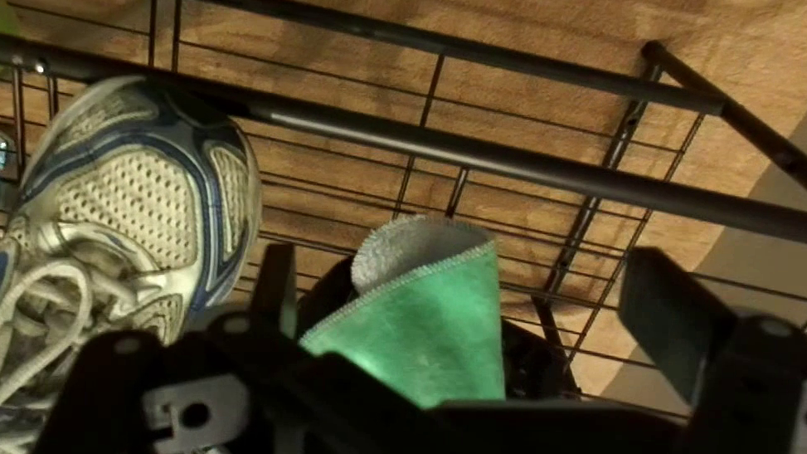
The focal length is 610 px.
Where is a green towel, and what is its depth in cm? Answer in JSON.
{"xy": [415, 330], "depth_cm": 25.9}
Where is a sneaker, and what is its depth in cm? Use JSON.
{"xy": [121, 251], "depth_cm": 25.0}
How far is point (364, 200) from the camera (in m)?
0.628
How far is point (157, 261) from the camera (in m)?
0.252
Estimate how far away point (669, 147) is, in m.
0.581
